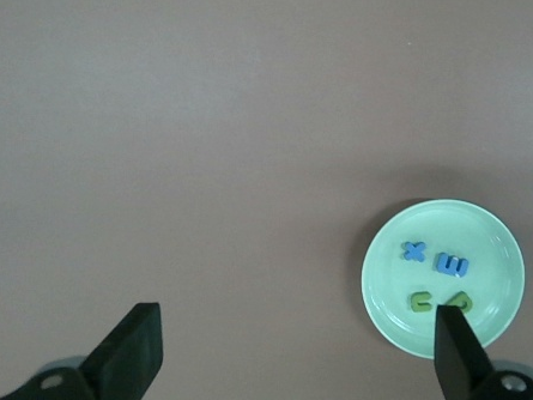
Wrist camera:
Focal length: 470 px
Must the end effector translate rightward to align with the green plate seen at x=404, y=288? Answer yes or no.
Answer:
yes
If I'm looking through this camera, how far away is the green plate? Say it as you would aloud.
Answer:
fifty-nine centimetres
